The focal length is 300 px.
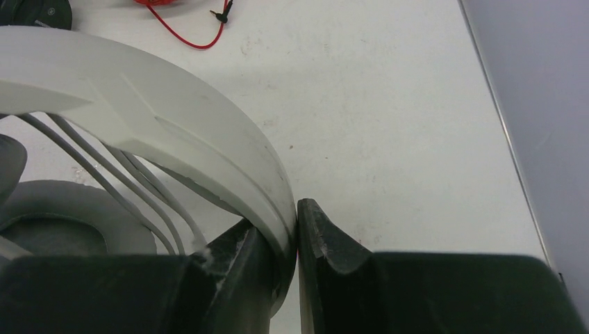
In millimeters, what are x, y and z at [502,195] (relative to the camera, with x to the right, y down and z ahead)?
(284, 39, 403)

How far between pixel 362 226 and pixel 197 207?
0.593 feet

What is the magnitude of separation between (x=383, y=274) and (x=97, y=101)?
7.4cm

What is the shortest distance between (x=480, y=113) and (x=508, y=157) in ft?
0.242

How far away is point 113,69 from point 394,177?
0.336 meters

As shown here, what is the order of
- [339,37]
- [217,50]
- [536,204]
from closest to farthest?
[217,50], [339,37], [536,204]

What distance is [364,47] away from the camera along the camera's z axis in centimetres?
38.9

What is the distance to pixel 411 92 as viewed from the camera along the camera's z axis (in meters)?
0.395

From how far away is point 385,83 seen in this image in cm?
38.7

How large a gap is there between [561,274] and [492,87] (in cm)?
28.1

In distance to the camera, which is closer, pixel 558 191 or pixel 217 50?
pixel 217 50

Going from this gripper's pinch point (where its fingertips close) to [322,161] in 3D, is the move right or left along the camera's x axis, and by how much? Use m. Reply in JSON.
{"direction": "right", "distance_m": 0.038}

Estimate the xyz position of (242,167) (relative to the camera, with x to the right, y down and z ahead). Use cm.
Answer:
(-1.5, 0.0, 8.9)

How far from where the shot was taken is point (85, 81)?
0.072 meters

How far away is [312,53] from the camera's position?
1.205 ft

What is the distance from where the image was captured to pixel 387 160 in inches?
14.41

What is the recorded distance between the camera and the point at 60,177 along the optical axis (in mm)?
274

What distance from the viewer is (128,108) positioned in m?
0.074

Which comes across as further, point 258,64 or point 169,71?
point 258,64

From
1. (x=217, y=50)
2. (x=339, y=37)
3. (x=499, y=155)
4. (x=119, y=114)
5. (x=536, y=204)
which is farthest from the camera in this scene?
(x=536, y=204)

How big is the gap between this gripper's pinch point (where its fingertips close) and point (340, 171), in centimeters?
20.7

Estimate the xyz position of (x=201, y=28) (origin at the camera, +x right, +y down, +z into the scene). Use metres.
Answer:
(-0.102, -0.154, 0.336)

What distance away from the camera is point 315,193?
335mm

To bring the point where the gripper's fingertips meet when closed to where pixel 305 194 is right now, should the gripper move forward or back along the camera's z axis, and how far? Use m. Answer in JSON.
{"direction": "forward", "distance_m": 0.183}

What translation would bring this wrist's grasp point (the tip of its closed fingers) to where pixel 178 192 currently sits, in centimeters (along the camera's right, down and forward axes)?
(-10.8, 0.7, 14.5)

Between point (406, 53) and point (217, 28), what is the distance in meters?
0.248

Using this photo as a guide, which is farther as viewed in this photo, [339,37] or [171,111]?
[339,37]
